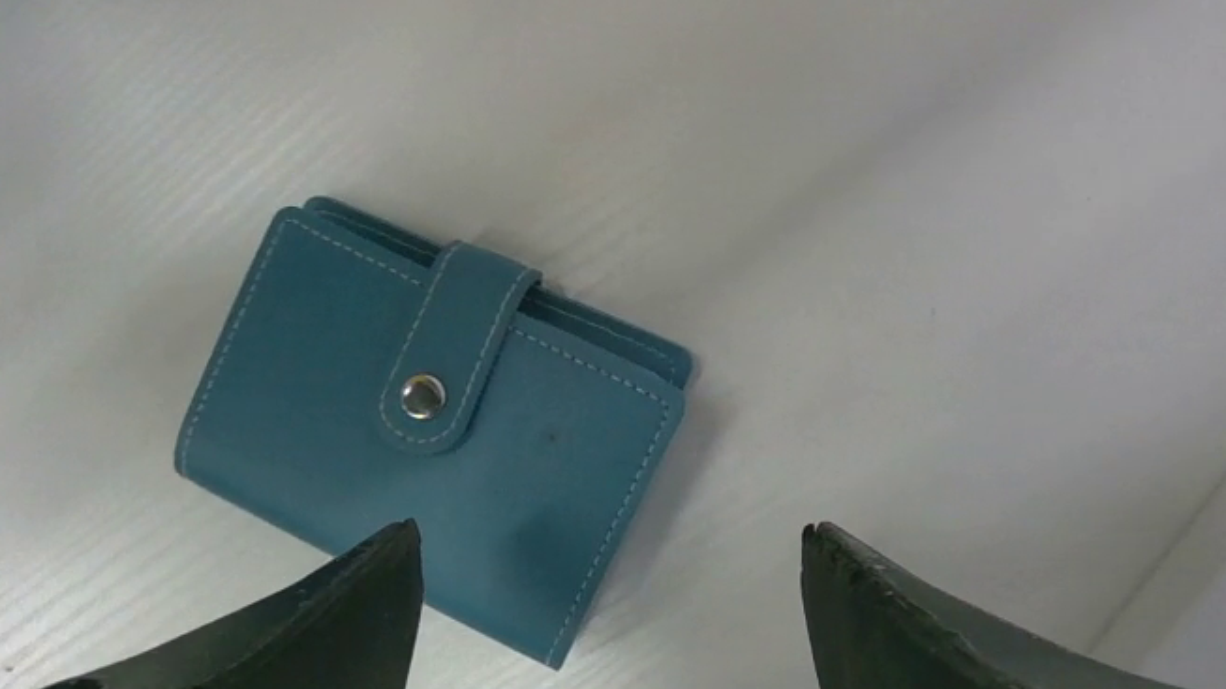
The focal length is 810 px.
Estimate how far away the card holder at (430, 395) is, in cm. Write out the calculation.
Physical size ≈ 10.4 cm
Edge pixels: (230, 317), (634, 512)
Apparent size = sqrt((634 - 230)^2 + (512 - 317)^2) = 449 px
Depth = focal length * physical size / apparent size = 810 * 10.4 / 449 = 18.8 cm
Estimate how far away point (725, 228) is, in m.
0.187
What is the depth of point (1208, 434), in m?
0.172
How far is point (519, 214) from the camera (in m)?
0.194
